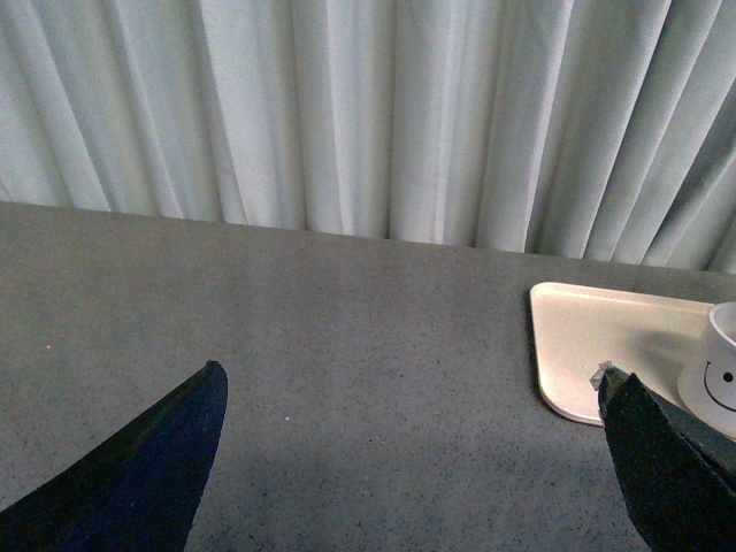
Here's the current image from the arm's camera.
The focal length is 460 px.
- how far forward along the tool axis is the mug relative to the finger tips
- 0.214 meters
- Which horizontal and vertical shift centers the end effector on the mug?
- 0.280 meters right, 0.199 meters down
